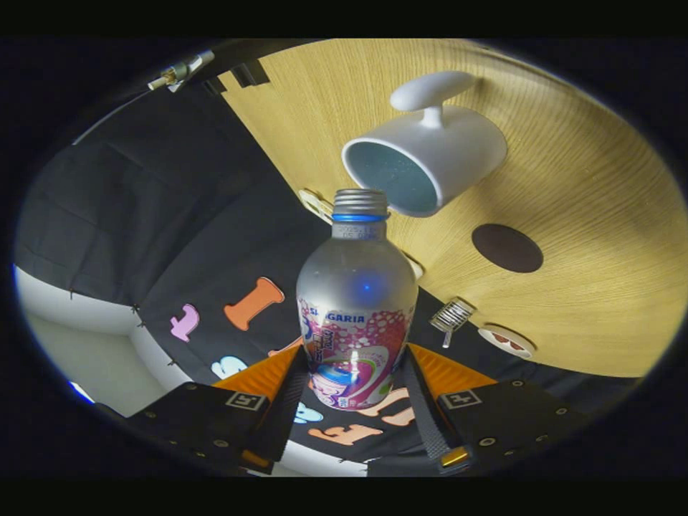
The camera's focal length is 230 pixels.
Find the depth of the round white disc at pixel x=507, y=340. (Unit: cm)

38.4

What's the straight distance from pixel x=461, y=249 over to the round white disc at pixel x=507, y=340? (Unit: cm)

31.1

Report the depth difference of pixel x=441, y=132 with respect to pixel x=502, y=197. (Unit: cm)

-5.9

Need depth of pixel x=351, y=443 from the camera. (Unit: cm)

60.1

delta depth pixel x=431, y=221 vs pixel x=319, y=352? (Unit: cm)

16.7

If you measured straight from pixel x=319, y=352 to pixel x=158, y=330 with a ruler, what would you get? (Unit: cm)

96.7

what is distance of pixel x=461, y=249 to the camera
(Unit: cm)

27.5

